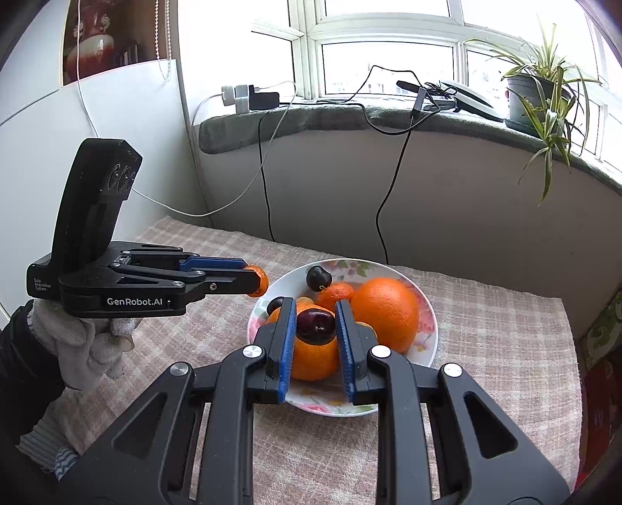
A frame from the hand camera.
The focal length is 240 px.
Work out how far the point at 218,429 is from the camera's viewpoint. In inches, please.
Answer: 1.7
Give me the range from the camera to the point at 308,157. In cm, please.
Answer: 41.1
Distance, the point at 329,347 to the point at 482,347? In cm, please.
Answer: 17.6
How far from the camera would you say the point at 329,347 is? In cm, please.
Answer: 16.2
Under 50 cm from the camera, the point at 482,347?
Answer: Yes.
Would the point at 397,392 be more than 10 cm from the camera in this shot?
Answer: No.
